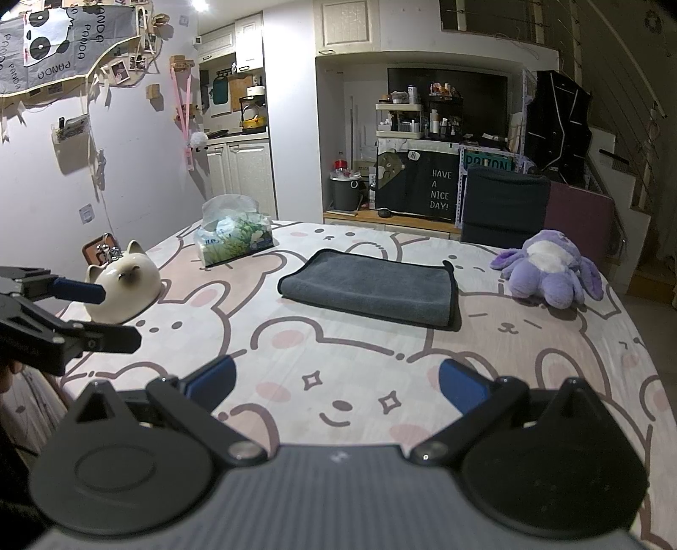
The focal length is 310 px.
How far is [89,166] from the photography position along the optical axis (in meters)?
0.757

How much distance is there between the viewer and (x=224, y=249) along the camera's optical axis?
0.669 meters

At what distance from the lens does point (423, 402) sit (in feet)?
1.157

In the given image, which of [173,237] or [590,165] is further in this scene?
[590,165]

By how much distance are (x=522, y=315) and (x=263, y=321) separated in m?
0.441

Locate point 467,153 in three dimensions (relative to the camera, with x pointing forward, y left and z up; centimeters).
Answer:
(186.5, -86.8, 90.0)

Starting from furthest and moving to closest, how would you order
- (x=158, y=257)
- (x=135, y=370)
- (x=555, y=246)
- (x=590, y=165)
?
(x=590, y=165)
(x=158, y=257)
(x=555, y=246)
(x=135, y=370)

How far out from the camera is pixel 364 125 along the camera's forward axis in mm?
2420

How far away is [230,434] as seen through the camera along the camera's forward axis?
6.2 centimetres

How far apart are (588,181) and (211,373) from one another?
236.9cm

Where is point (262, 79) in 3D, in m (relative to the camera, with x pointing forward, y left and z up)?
(2.255, 0.658, 1.806)

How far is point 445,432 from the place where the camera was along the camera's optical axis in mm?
62

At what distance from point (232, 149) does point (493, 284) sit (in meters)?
2.564

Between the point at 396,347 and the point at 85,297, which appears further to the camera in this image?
the point at 396,347

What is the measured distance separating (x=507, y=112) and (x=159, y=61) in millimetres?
2306

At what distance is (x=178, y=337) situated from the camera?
0.466 m

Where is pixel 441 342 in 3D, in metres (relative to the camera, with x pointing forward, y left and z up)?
(0.443, -0.152, -0.081)

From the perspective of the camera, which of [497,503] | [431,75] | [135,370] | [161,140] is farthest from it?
[431,75]

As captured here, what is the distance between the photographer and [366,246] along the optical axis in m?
0.727

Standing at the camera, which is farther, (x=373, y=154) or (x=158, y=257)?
(x=373, y=154)

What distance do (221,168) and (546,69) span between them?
8.946 ft

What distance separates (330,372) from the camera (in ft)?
1.322

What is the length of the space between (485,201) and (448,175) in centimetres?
95.7
